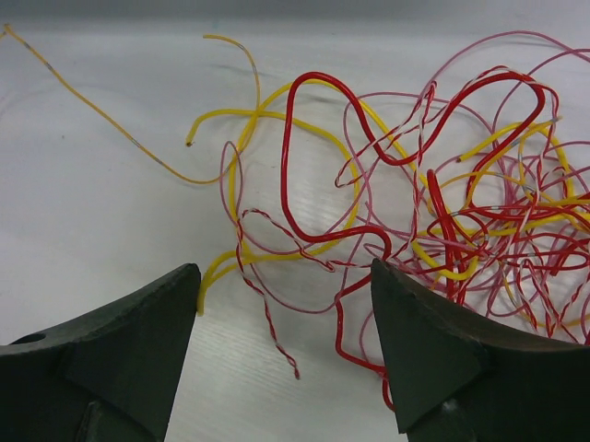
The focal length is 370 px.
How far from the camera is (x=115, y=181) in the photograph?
0.228 m

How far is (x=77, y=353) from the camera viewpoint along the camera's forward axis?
0.068 metres

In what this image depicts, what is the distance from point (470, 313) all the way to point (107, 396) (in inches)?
3.40

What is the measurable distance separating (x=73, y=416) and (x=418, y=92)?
7.76 inches

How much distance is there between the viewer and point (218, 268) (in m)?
0.207

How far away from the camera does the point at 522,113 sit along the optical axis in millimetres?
181

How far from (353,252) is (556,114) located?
12.1 cm

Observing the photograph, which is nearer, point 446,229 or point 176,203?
point 446,229

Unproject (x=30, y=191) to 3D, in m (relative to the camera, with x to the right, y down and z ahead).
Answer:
(-0.178, -0.021, 0.242)

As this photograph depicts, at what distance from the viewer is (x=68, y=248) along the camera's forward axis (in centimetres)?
23.0

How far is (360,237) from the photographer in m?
0.192

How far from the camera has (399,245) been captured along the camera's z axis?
0.613ft

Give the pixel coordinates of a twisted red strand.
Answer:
(272, 324)

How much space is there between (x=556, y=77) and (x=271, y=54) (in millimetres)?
151

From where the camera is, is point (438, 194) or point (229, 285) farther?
point (229, 285)

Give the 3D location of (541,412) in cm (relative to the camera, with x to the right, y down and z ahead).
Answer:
(3.5, 2.7, 5.1)

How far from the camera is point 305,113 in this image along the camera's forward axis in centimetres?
20.6

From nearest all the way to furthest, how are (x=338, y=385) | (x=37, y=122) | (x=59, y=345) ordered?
(x=59, y=345) < (x=338, y=385) < (x=37, y=122)
